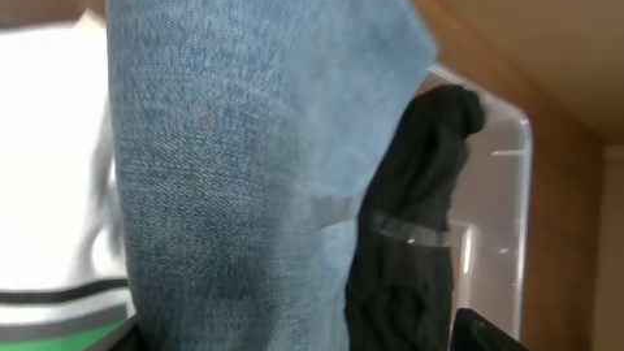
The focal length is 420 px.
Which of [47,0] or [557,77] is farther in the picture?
[557,77]

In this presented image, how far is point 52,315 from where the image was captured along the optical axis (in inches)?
6.74

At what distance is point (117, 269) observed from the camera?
0.191 metres

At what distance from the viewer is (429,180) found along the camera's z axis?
262 mm

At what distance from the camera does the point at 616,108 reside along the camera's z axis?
0.689 metres

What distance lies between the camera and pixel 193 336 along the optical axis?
0.281 ft

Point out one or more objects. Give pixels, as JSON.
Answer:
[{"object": "denim", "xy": [245, 180]}]

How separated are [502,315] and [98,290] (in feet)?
0.934

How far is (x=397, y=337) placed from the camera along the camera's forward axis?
27.4cm

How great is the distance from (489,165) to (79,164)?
30.0 centimetres

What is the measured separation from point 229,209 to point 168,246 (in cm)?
1.4

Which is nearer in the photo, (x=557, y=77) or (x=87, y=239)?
(x=87, y=239)

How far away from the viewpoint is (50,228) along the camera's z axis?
0.180 m

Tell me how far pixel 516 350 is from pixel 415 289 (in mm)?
197

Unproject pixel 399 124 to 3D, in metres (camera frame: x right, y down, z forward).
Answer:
(0.054, -0.032, 0.263)

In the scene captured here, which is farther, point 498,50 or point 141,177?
point 498,50

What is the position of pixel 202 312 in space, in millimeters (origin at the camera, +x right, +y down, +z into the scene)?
(-23, 28, 87)

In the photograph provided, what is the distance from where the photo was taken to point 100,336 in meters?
0.179
